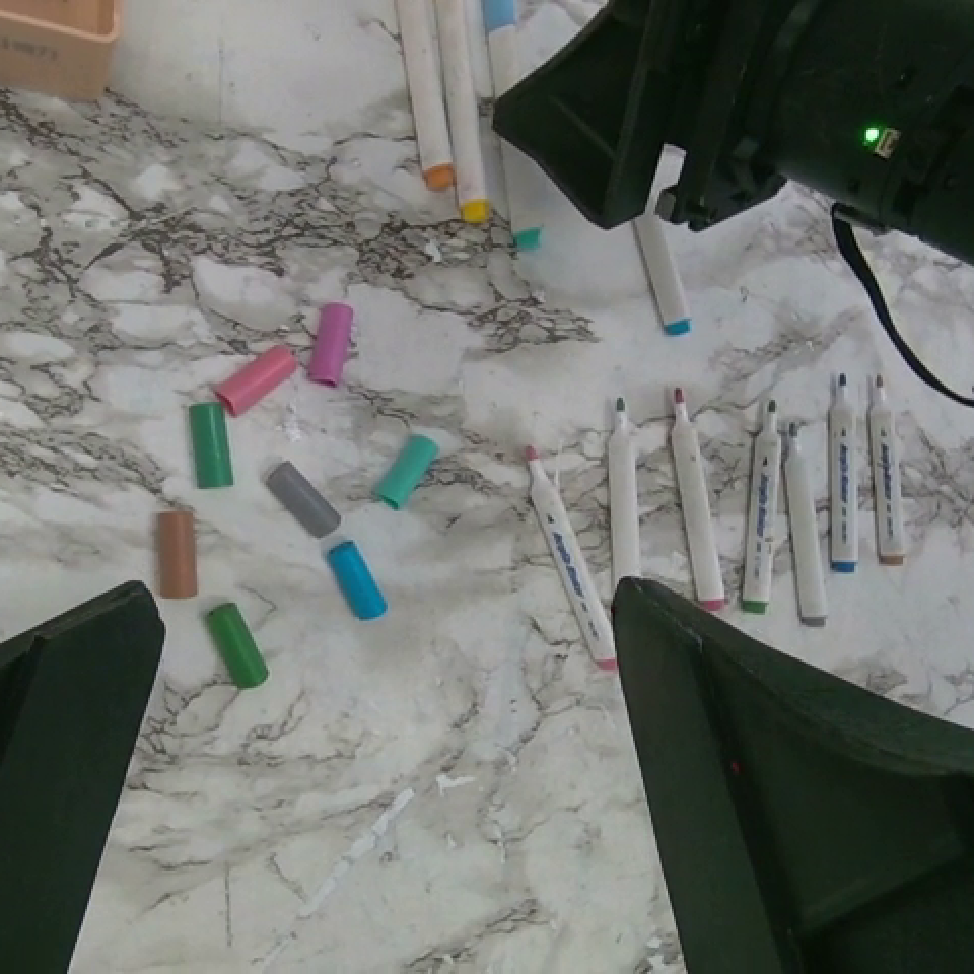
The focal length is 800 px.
Image-space vertical direction needed to move the green cap at 228,628 onto the teal cap at 419,455: up or down? Up
Is the green cap at 228,628 to the left or right of the teal cap at 419,455 in the image? Left
where is the grey cap at 287,485 relative to the green cap at 228,628 in camera left/right, up/down, forward/back terms? Roughly is fine. 0.02 m to the right / 0.05 m up / 0.01 m forward
